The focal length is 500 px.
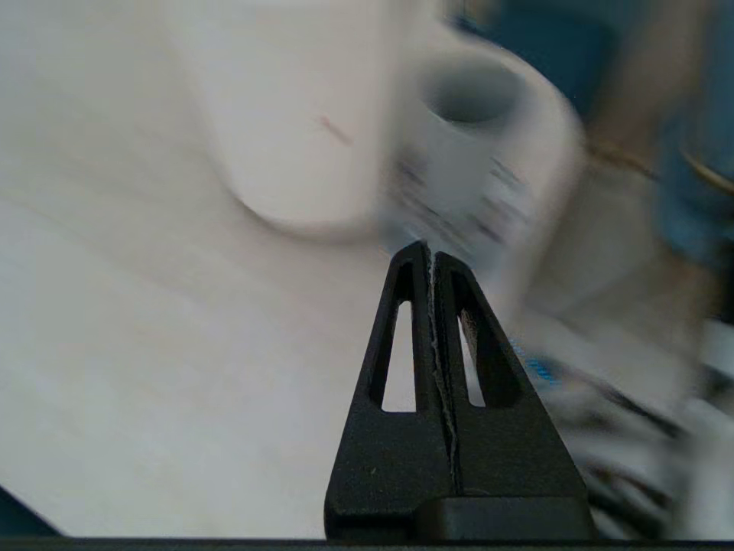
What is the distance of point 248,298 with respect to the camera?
445mm

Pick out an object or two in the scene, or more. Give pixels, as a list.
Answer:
- cup (469, 130)

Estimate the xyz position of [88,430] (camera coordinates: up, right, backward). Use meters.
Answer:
(-0.120, -0.215, -0.383)

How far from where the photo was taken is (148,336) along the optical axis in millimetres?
426

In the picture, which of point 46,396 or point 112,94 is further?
point 112,94

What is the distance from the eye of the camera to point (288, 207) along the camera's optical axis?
42.1cm

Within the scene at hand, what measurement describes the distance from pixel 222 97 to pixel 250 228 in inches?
6.38

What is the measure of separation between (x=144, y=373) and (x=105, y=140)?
0.962 ft

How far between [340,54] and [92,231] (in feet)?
1.061

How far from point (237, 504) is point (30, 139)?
0.468 m

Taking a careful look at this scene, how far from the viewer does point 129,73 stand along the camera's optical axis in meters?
0.615

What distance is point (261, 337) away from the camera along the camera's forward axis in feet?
1.394

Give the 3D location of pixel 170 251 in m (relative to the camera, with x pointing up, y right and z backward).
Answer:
(0.023, -0.186, -0.474)

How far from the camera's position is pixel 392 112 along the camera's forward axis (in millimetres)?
368

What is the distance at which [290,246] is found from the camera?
0.474 meters

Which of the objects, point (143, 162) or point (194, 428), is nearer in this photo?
point (194, 428)

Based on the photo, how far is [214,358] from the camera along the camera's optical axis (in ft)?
1.361
